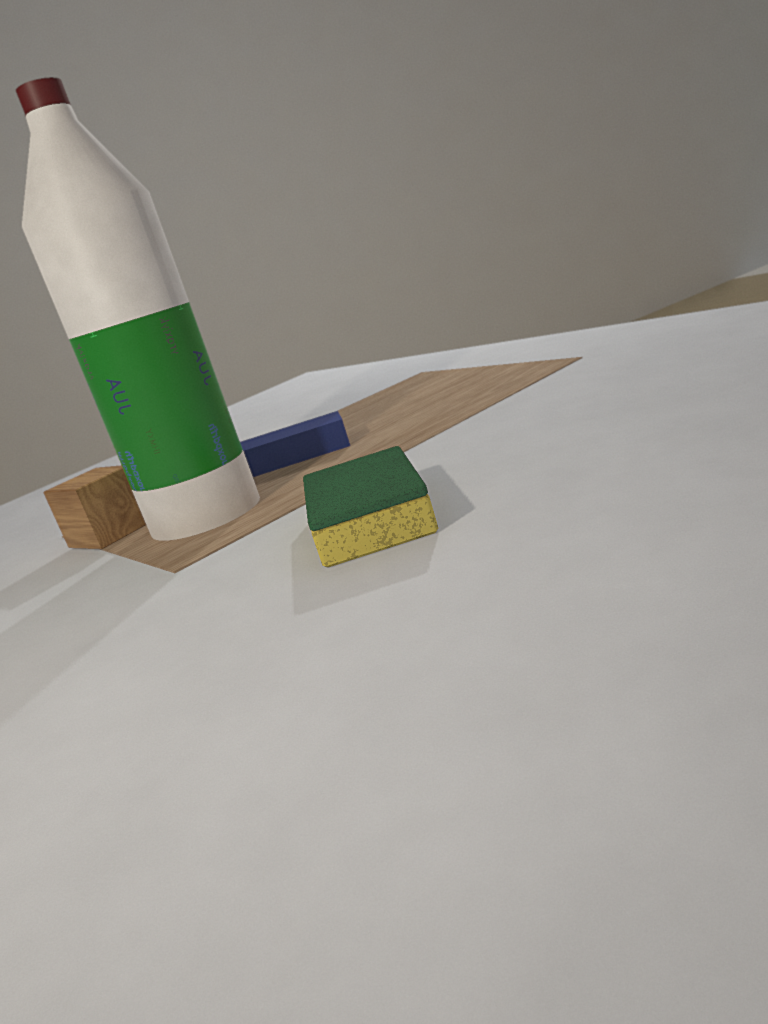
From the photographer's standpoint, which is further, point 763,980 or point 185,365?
point 185,365

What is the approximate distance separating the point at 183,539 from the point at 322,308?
3.067 meters

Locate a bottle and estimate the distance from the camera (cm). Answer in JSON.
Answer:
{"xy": [130, 324], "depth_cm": 51.9}

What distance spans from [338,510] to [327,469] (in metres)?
0.095

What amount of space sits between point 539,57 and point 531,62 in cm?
5.7

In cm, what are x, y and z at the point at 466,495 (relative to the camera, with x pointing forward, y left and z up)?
(48.2, -5.1, 1.0)

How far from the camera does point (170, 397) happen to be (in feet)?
1.766

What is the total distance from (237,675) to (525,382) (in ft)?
1.520

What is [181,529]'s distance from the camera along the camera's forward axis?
56.6 centimetres

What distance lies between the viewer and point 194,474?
55.5 centimetres

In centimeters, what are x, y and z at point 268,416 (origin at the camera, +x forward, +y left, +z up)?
(96.0, 14.2, 11.8)

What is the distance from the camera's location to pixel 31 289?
292.7cm

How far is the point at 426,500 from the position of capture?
16.92 inches

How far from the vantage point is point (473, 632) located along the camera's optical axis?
323 mm

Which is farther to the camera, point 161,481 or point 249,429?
point 249,429

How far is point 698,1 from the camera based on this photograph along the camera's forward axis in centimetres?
422.2

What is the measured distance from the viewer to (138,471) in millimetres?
557

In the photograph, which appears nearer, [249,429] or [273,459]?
[273,459]
